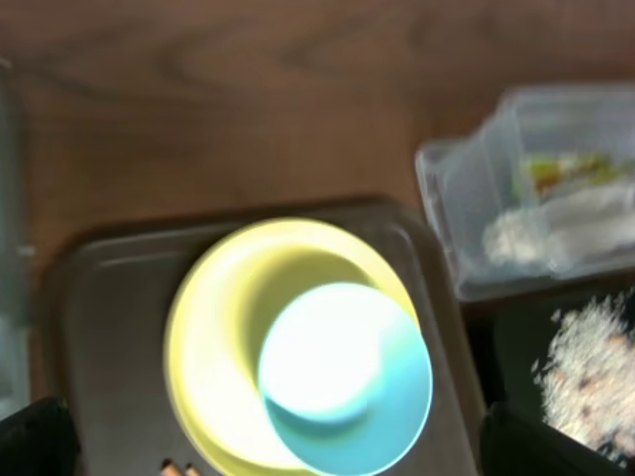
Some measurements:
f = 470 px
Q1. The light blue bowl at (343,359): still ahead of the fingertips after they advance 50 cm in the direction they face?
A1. Nope.

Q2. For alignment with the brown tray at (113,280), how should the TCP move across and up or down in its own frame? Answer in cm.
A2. Left: 10.9 cm, then down: 7.6 cm.

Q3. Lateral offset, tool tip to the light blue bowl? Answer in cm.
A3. Right: 4.8 cm.

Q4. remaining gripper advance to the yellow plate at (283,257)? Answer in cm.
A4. ~24.0 cm.

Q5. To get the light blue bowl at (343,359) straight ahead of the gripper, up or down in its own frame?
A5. Down.

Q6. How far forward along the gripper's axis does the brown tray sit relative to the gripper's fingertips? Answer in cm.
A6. ~19.9 cm.

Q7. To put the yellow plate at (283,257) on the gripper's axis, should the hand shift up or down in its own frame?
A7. Down.

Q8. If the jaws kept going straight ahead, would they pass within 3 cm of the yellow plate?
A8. Nope.

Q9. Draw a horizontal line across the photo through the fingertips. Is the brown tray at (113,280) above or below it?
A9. Above.

